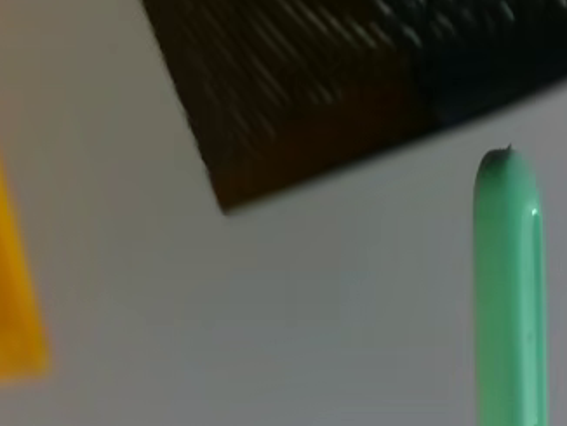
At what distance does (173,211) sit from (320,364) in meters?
0.07

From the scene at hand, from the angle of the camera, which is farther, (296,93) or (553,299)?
(553,299)

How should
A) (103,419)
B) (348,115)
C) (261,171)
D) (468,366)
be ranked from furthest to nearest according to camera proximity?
(468,366) → (103,419) → (261,171) → (348,115)

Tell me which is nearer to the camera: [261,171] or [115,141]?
[261,171]

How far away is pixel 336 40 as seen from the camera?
0.15 m

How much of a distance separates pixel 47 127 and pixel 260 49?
0.20 meters

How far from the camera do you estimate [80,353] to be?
33.6cm

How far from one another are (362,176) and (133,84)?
9.3cm

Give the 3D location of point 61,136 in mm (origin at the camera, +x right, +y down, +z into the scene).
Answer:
(-74, -25, 347)

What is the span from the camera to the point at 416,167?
1.321ft

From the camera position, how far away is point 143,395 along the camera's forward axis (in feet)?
1.12

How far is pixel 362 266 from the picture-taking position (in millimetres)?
384

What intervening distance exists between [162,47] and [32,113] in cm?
16.2

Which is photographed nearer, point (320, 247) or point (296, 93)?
point (296, 93)

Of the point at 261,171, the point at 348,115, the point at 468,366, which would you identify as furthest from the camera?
the point at 468,366

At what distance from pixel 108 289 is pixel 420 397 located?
12.0cm

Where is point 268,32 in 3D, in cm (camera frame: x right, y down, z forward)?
(-0.2, -2.8, 16.1)

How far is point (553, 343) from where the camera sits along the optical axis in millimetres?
412

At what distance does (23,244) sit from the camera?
0.34 metres

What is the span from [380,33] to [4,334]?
217 mm

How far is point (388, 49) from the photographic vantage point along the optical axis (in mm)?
139

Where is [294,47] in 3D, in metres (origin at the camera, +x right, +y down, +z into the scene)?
(0.002, -0.025, 0.156)

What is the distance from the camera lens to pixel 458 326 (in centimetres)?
39.6
